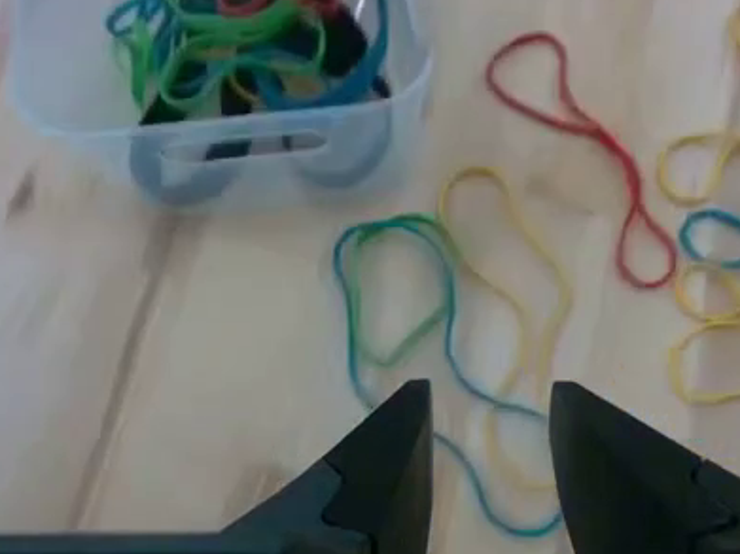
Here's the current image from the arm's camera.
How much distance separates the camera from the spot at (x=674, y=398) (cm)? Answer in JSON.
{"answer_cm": 24.4}
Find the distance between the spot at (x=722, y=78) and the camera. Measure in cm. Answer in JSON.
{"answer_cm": 28.8}
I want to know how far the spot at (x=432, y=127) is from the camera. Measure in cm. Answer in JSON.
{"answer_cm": 28.9}
